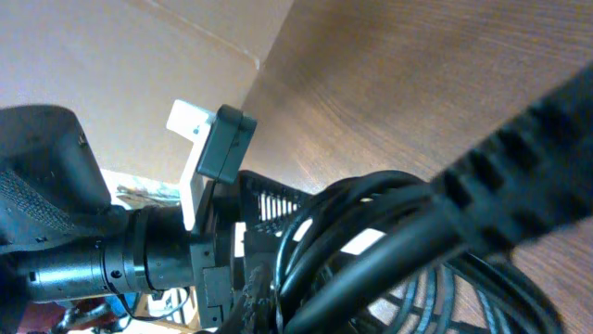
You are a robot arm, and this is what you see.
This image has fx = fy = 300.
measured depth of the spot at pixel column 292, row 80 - 64.8 centimeters.
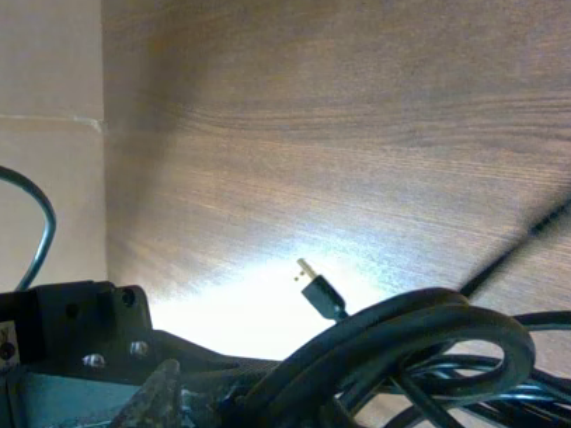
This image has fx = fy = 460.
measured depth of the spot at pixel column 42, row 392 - 12.8 centimeters.
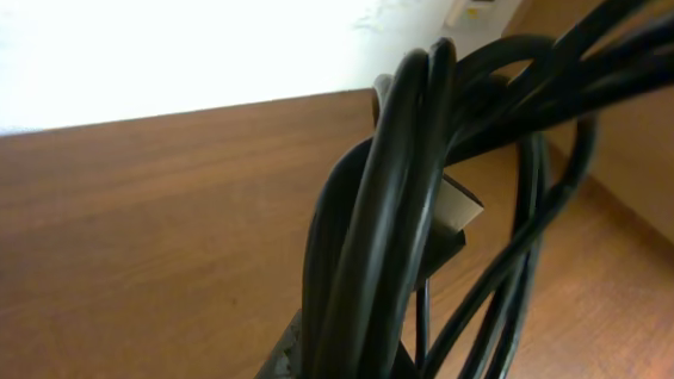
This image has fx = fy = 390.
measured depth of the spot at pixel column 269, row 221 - 49.8 centimeters.
